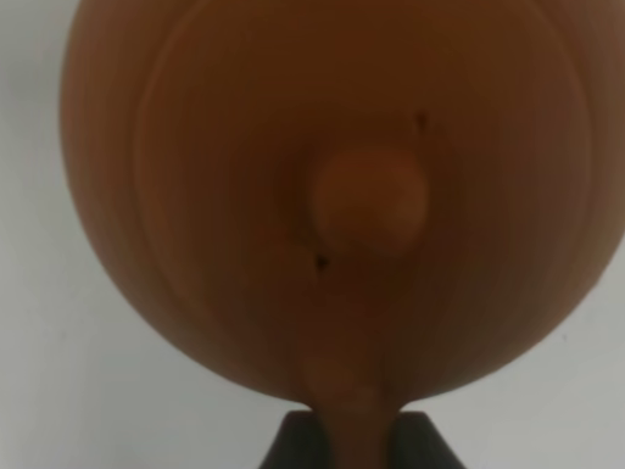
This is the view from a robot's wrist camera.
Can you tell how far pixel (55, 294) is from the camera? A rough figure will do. It's roughly 22 centimeters from the lens.
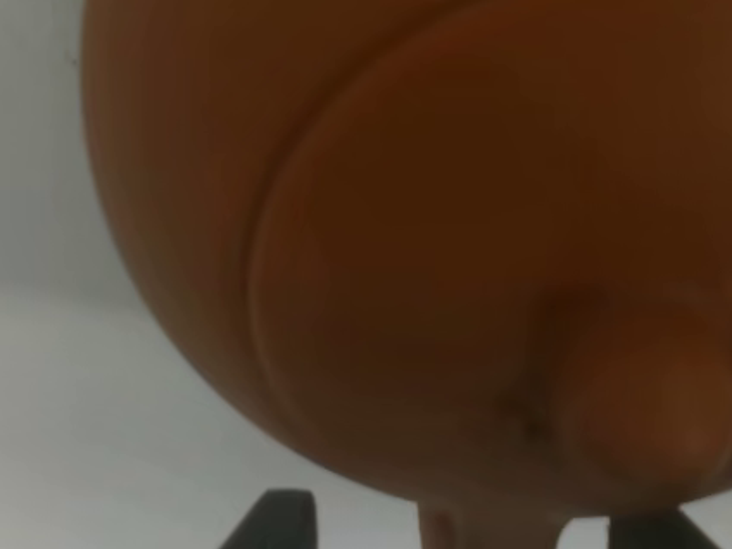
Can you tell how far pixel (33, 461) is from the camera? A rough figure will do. It's roughly 21 centimeters from the lens.
